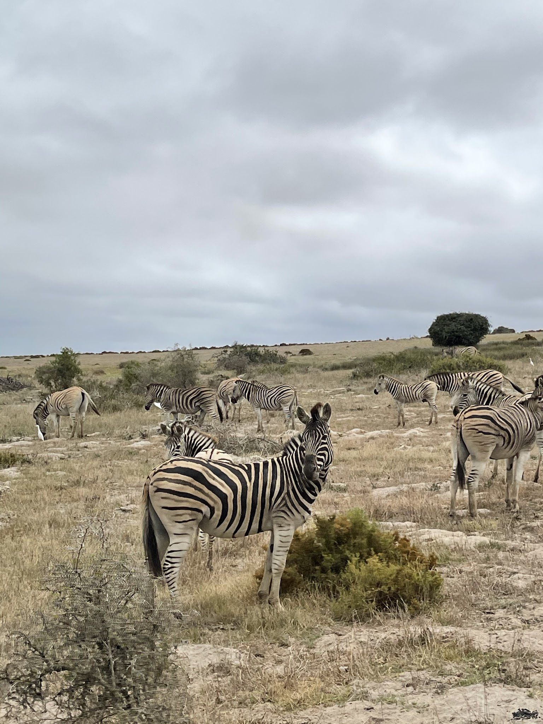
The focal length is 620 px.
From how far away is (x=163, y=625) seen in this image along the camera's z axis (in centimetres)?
418

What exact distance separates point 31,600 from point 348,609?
3.62 meters

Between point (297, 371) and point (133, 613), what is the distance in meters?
43.5

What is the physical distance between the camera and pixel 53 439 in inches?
898

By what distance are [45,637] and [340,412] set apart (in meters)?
23.0

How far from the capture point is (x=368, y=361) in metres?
46.9

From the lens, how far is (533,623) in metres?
5.82

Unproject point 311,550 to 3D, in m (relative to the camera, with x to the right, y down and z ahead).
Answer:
(0.49, 2.32, 7.63)

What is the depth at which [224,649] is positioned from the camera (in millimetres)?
5730

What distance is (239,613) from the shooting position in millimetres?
6598

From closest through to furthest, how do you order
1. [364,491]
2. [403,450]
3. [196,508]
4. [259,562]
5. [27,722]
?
[27,722] < [196,508] < [259,562] < [364,491] < [403,450]

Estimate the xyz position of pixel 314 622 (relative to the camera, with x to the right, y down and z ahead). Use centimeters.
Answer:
(44, 266, 634)

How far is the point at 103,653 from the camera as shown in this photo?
3979mm

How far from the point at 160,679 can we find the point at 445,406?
2435 cm

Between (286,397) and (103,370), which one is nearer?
(286,397)

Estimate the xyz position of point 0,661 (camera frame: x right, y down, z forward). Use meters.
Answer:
(-2.41, 2.67, 5.52)

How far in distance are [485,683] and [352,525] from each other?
3.15 metres

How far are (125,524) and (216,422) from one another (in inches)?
489

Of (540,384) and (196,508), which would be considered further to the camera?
(540,384)

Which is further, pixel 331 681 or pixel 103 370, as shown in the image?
pixel 103 370

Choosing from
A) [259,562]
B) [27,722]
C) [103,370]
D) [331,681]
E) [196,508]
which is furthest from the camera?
[103,370]

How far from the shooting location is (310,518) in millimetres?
11352

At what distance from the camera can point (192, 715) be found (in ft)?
14.4
